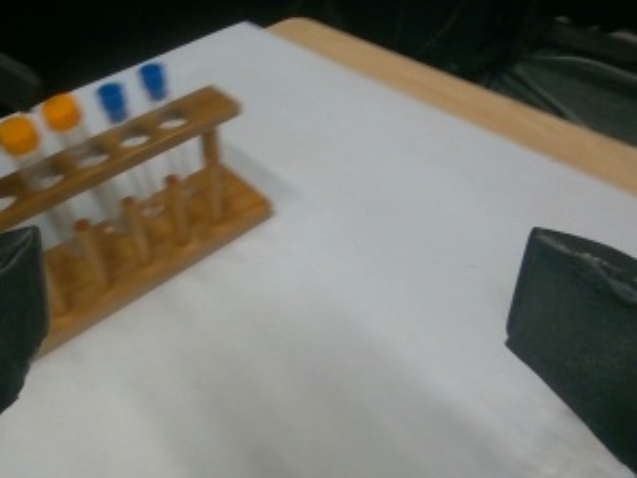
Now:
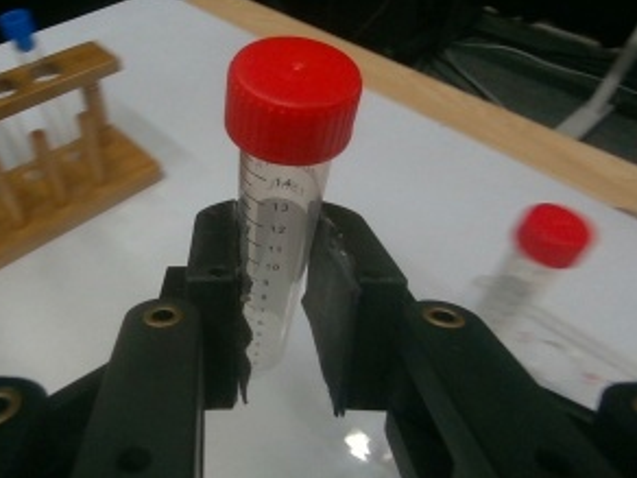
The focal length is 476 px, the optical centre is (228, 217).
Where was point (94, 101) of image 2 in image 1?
[211, 143]
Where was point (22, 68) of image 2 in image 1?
[152, 114]
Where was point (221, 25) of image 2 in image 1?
[307, 55]
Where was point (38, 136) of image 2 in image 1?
[170, 182]
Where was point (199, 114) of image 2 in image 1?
[299, 149]
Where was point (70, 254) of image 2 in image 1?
[191, 291]
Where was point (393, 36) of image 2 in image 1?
[460, 51]
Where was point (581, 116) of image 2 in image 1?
out of view
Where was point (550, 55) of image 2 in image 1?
[633, 66]
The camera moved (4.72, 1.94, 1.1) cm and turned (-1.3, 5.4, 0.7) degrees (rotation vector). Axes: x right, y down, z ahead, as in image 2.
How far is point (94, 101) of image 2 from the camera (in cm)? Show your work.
Same point in image 1: (211, 143)
Lens distortion: small
With the camera's turn undone = (211, 143) rotated by (1.3, -5.4, -0.7) degrees = (165, 132)
Shift in x = 165 - 94 = 71 px
Pixels from centre = 165 - 228 = -63 px
Depth = (focal length · move right - pixels from centre · move ahead) / shift = (476 · 4.72 - (-63) · 1.1) / 71 = (2246.72 - (-69.3)) / 71 = 2316.02 / 71 = 32.6 cm
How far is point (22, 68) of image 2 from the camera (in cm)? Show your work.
Same point in image 1: (152, 114)
Lens distortion: small
With the camera's turn undone = (152, 114) rotated by (1.3, -5.4, -0.7) degrees = (103, 102)
Shift in x = 103 - 22 = 81 px
Pixels from centre = 103 - 228 = -125 px
Depth = (focal length · move right - pixels from centre · move ahead) / shift = (476 · 4.72 - (-125) · 1.1) / 81 = (2246.72 - (-137.5)) / 81 = 2384.22 / 81 = 29.4 cm
